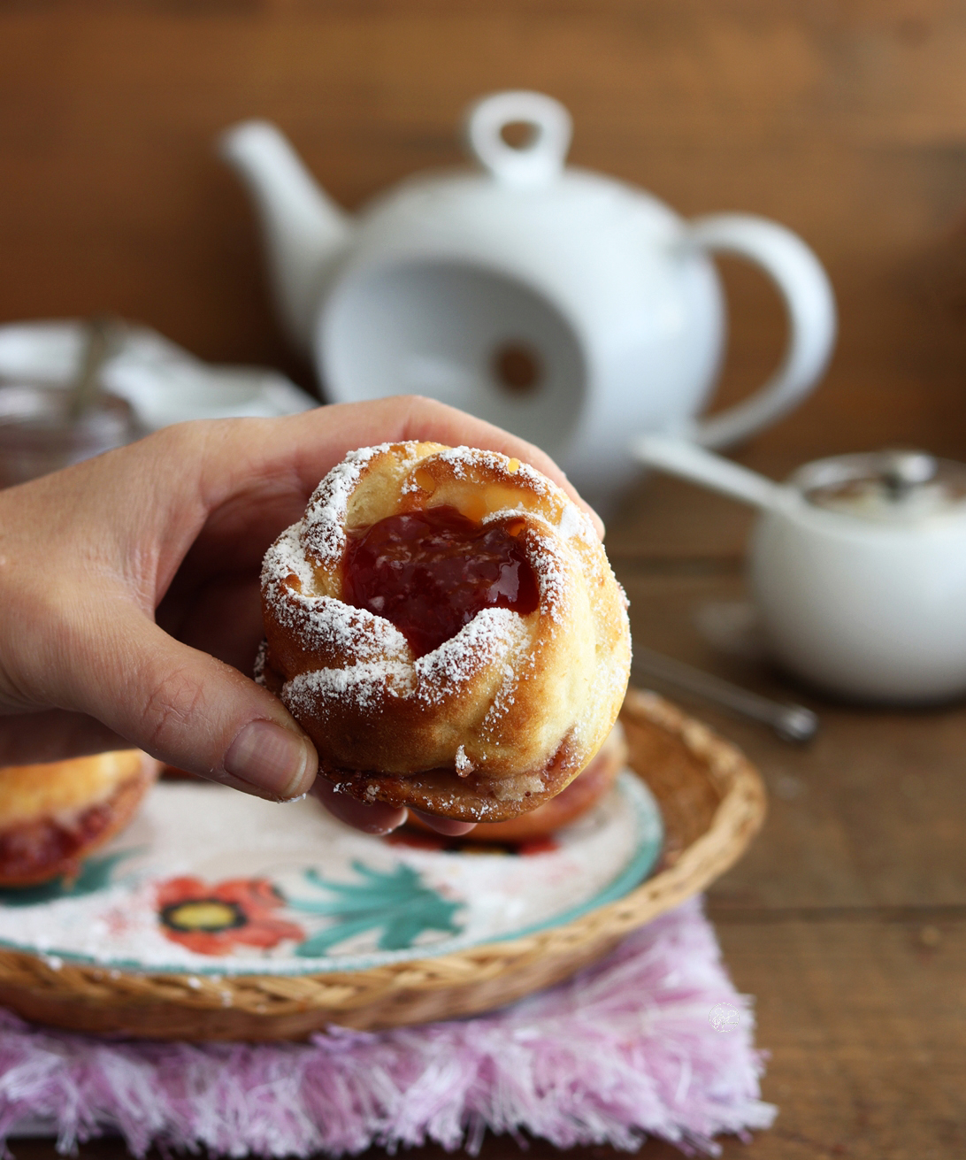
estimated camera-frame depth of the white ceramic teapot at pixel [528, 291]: 0.68 m
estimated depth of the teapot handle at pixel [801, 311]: 0.67 m
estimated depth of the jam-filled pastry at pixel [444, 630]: 0.38 m
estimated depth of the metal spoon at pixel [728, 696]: 0.59 m
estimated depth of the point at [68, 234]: 0.78 m
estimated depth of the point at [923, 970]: 0.49 m
